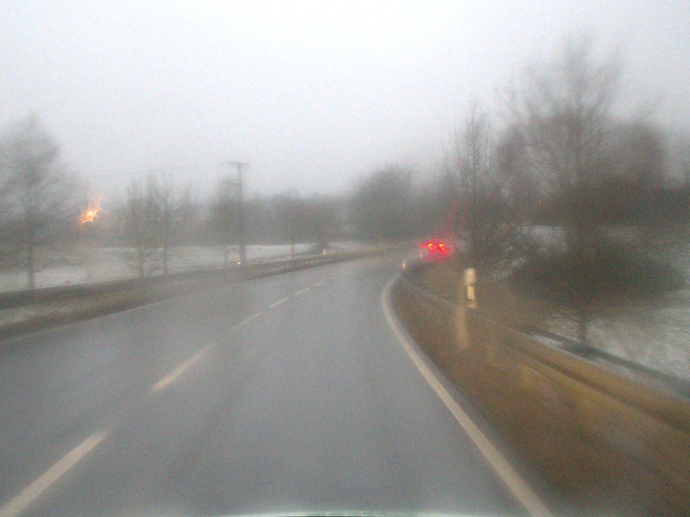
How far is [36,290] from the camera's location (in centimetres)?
1408

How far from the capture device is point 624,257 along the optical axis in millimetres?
17636

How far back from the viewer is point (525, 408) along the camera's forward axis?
730cm

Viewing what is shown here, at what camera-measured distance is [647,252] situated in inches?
675

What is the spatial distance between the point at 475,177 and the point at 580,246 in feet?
62.7

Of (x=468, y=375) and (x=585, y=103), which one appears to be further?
(x=585, y=103)

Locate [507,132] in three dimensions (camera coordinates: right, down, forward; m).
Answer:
(4.51, -3.35, 19.45)

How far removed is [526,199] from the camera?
64.8 feet

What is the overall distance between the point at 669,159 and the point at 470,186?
66.6 feet

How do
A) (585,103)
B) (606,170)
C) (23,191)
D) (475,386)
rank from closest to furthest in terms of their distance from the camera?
1. (475,386)
2. (606,170)
3. (585,103)
4. (23,191)

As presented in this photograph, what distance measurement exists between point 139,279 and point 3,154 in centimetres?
1471

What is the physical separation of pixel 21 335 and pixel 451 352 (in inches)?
292

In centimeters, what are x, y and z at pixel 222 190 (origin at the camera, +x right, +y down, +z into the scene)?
(-873, -462, 4947)

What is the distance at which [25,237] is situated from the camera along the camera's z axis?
20989mm

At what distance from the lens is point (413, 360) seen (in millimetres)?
10915

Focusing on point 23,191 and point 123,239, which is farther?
point 23,191

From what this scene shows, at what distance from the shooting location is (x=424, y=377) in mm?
9353

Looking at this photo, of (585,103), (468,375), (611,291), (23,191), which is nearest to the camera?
(468,375)

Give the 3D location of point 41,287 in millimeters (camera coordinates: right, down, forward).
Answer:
(-6187, 569, 14054)

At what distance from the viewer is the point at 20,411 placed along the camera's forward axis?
21.3 ft

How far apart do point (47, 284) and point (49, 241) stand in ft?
141

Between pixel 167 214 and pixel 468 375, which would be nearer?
pixel 468 375

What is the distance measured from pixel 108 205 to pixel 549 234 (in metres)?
24.0
